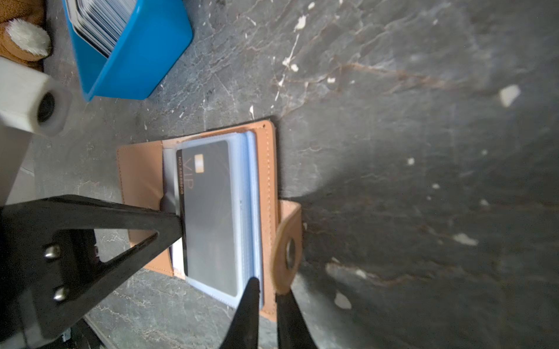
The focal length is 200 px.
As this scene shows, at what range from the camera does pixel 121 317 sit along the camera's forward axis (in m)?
0.214

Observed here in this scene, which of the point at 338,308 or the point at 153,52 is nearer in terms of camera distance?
the point at 338,308

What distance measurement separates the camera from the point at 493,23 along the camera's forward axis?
0.231ft

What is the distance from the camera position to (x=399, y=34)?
82 millimetres

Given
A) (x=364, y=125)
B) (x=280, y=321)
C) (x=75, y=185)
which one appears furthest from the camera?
(x=75, y=185)

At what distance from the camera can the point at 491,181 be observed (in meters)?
0.072

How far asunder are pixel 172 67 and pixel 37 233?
12.7 centimetres

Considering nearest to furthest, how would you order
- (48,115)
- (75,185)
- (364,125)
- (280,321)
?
(280,321) < (364,125) < (48,115) < (75,185)

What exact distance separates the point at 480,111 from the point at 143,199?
211mm

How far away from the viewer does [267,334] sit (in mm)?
119

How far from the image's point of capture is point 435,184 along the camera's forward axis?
0.260 feet

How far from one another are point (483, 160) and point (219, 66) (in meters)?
0.139

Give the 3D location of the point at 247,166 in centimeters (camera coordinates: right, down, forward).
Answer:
(-1.8, -0.4, 10.8)

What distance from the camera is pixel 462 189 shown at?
7.6 centimetres

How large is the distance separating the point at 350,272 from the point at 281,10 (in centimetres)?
13.0

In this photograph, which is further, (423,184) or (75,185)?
(75,185)

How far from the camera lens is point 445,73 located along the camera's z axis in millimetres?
76

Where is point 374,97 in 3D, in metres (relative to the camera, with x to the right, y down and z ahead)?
(0.040, -0.031, 0.087)

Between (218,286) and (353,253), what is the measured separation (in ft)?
0.273

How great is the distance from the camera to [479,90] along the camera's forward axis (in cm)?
7.2

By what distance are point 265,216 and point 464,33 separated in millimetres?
105

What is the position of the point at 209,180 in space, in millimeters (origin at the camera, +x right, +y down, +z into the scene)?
(-44, 4, 121)

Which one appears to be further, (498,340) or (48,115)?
(48,115)
